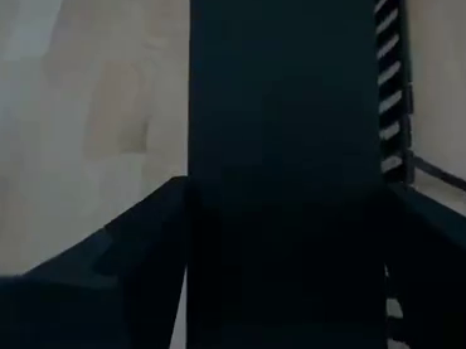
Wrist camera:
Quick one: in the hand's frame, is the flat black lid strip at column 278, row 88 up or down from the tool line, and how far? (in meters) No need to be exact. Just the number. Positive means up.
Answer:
0.03
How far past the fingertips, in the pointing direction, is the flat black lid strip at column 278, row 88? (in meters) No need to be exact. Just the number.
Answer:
0.01
